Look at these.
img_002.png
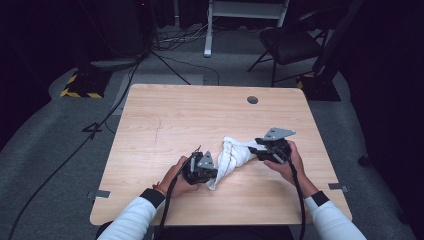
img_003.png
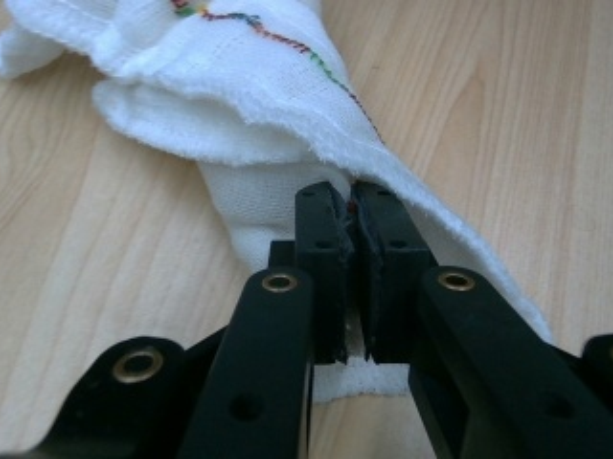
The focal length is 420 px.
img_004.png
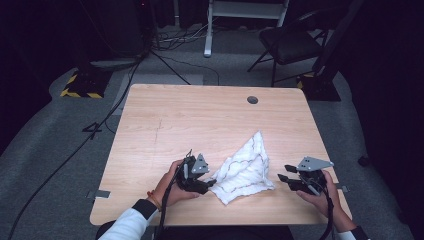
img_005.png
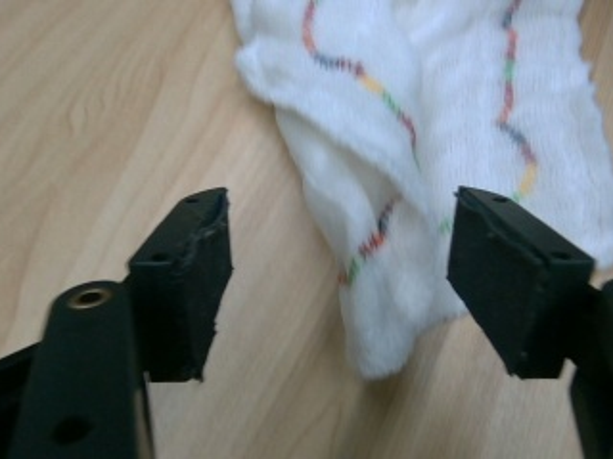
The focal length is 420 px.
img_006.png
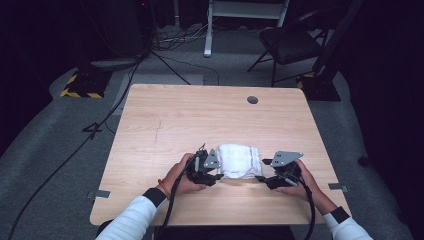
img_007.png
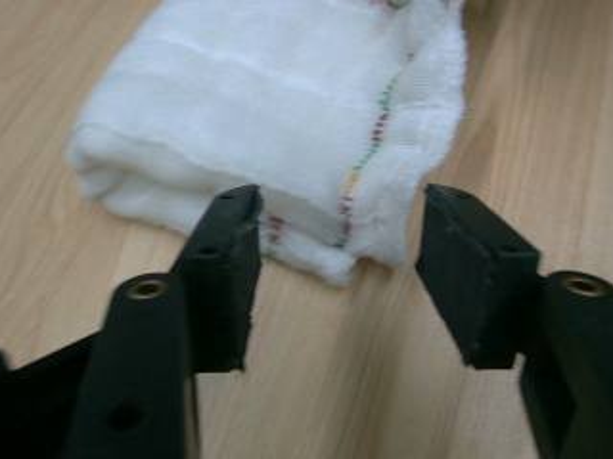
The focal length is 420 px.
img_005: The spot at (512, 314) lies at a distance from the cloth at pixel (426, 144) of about 0.098 metres.
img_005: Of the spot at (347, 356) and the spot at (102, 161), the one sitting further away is the spot at (102, 161).
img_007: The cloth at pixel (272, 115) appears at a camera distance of 0.147 metres.
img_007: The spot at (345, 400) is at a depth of 0.131 metres.
